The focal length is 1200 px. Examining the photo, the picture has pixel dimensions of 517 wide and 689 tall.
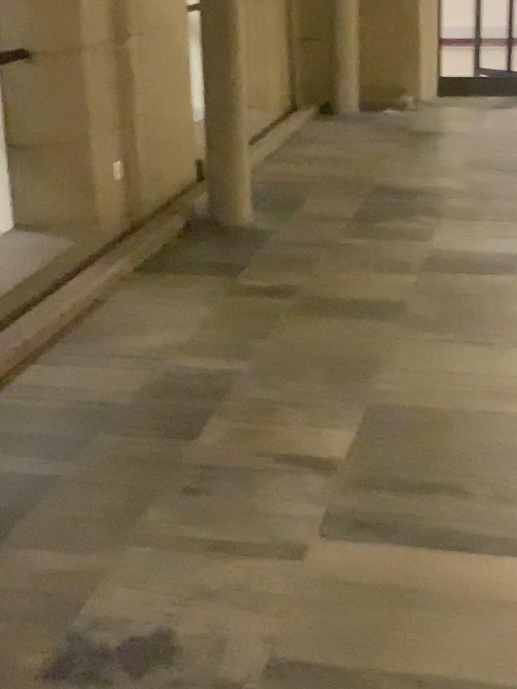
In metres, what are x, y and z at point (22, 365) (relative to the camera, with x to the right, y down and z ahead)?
(-0.81, 0.07, 4.14)

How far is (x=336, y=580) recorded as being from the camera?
9.33ft

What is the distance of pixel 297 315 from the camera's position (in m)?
4.56

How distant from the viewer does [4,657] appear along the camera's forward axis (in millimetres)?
2586

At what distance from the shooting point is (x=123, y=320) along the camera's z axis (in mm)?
4560

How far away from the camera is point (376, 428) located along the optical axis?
3611 millimetres

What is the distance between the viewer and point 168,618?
8.90 feet

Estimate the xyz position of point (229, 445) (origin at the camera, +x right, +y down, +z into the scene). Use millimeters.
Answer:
(-82, 291, 3536)

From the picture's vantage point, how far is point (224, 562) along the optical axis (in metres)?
2.93

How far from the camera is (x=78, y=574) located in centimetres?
290

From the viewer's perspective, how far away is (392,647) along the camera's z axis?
258cm
